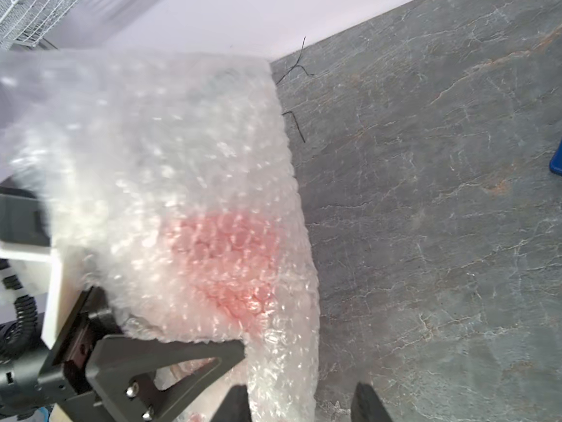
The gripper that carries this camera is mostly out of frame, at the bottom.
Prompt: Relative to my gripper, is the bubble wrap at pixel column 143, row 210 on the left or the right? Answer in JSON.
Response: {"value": "left"}

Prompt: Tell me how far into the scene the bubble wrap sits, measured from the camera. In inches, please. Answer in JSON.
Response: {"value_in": 5.9}

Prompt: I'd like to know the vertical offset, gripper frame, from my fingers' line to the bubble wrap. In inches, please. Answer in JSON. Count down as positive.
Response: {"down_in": -1.0}

